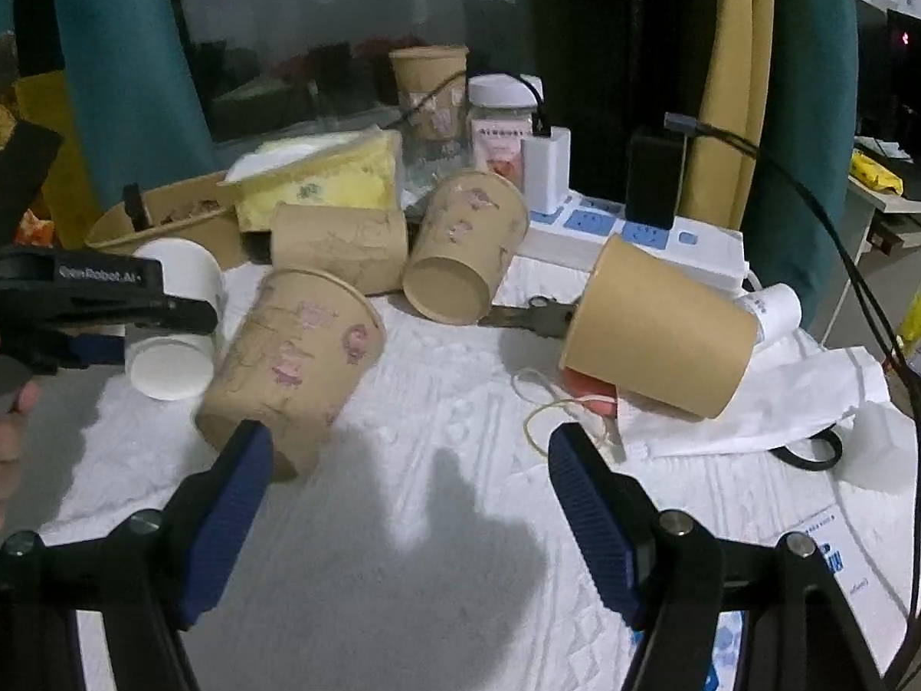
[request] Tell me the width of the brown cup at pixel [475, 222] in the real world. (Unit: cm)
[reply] 5.7 centimetres
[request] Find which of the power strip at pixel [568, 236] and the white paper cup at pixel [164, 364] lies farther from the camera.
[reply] the power strip
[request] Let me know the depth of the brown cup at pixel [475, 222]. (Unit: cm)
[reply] 27.7 centimetres
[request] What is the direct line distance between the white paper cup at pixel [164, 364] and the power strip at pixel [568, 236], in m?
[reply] 0.272 metres
